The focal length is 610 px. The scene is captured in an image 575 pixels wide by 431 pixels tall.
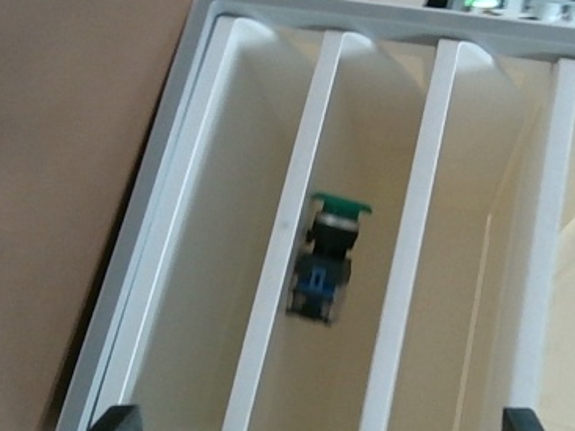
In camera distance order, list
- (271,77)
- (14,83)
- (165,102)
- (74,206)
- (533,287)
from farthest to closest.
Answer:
(271,77)
(165,102)
(74,206)
(533,287)
(14,83)

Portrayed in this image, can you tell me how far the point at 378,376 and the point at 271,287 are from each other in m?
0.072

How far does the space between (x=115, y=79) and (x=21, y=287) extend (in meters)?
0.109

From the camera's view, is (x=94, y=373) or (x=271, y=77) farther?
(x=271, y=77)

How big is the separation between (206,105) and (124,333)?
131 mm

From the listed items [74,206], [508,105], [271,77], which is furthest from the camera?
[271,77]

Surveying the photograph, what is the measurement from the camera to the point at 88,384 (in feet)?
1.043

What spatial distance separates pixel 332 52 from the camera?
348 millimetres

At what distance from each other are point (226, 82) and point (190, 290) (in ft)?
0.413

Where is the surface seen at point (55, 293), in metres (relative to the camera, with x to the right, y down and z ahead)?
(-0.110, 0.038, 0.306)

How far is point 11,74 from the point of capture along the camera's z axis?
24.9 centimetres

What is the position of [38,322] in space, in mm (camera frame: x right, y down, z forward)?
(-115, 50, 298)

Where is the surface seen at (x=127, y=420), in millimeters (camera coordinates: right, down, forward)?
(-37, 48, 147)

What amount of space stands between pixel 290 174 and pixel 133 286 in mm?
100

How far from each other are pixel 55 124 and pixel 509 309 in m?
0.230

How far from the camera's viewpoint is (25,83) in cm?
25.7

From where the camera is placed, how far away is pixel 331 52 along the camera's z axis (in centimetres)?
34.8

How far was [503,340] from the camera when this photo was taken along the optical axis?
29.6 cm

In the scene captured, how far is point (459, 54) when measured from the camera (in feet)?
1.095

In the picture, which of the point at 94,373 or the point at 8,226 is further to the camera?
the point at 94,373

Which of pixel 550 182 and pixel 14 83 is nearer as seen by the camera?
pixel 14 83

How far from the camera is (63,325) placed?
0.317 m

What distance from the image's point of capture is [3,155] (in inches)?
10.04
